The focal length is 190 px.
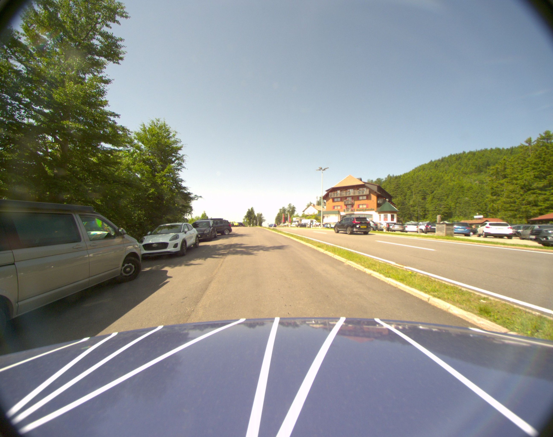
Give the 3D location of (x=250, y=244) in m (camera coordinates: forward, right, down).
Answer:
(12.50, -1.73, 1.52)

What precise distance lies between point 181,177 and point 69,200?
11137 millimetres

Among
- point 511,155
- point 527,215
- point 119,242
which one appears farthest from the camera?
point 511,155

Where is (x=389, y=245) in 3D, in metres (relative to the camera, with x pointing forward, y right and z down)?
(10.91, 6.30, 1.40)

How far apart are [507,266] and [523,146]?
62258 millimetres

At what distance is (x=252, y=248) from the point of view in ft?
36.0

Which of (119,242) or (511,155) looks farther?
(511,155)

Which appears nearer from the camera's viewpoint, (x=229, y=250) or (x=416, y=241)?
(x=229, y=250)

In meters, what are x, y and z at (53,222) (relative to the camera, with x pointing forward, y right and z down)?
(3.55, -4.10, 0.03)

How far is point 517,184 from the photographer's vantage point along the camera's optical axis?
40807mm

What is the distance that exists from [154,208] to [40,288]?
10.8 m

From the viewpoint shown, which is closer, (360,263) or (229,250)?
(360,263)

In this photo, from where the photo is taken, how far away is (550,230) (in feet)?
30.7

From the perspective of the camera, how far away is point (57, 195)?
6041 millimetres

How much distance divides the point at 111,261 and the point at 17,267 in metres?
1.83

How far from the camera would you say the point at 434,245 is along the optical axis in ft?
34.5

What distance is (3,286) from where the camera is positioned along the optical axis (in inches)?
104

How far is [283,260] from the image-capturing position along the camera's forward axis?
7.71m

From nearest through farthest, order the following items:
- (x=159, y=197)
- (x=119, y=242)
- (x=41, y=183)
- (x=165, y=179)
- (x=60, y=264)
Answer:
(x=60, y=264) → (x=119, y=242) → (x=41, y=183) → (x=165, y=179) → (x=159, y=197)

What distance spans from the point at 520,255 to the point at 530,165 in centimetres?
5566

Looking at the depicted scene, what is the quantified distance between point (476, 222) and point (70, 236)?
216ft

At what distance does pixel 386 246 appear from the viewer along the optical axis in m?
10.3

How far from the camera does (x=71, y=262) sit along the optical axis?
3.70 metres
